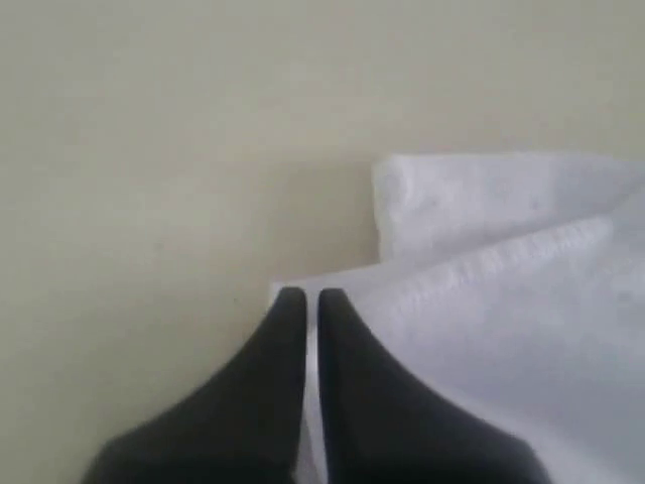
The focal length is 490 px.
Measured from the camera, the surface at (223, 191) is eighteen centimetres away.
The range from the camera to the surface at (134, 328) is sixteen centimetres.
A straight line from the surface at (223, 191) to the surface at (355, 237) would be five centimetres long.
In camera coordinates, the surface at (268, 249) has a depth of seventeen centimetres.
